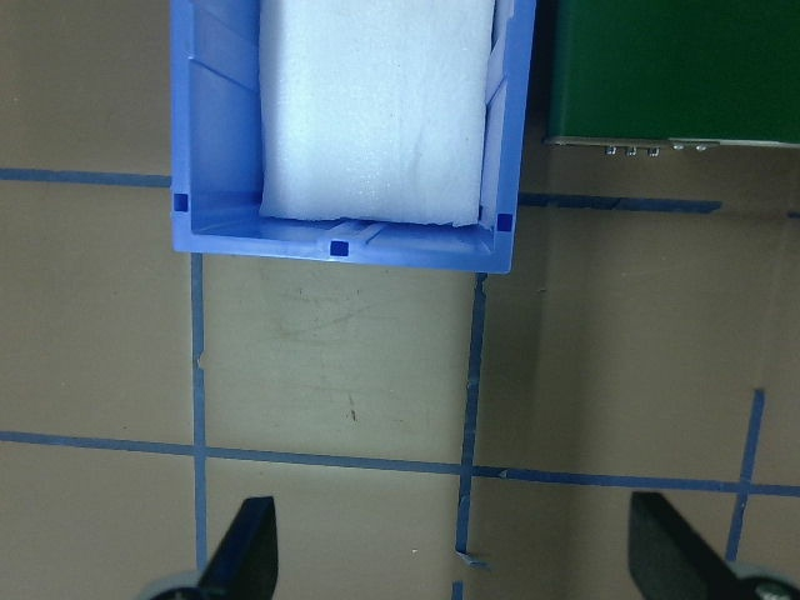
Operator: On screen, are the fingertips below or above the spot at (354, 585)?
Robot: above
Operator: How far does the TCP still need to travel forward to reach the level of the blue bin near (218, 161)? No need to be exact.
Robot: roughly 23 cm
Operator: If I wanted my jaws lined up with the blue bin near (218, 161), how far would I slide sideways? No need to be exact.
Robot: 13 cm left
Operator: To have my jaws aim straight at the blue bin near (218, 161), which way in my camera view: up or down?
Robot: up
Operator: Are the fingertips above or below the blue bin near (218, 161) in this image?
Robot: below
